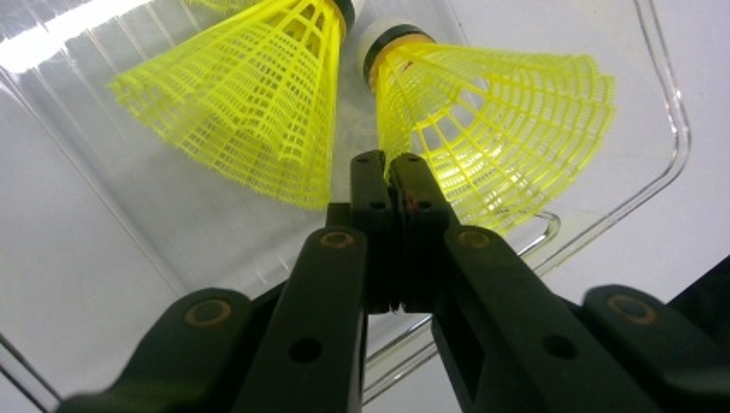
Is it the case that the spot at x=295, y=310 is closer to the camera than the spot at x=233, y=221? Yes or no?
yes

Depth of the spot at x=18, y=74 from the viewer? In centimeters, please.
around 12.1 centimeters

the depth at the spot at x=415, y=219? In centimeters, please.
around 8.2 centimeters

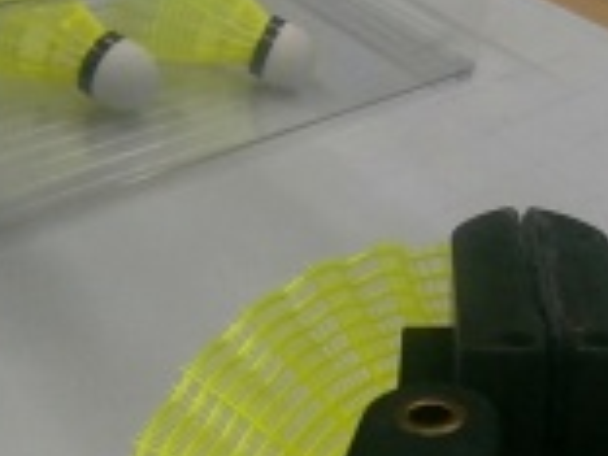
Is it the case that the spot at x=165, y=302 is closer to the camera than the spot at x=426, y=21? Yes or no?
yes

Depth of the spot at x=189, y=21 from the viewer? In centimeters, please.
around 28.6 centimeters

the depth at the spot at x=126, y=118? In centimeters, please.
around 29.5 centimeters

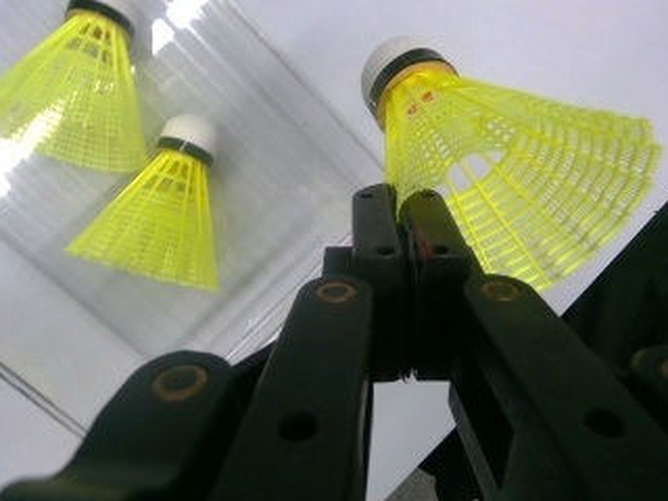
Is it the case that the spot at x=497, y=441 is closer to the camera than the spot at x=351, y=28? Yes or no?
yes

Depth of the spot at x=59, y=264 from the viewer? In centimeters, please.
around 24.1 centimeters

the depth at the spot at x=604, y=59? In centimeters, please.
around 26.3 centimeters

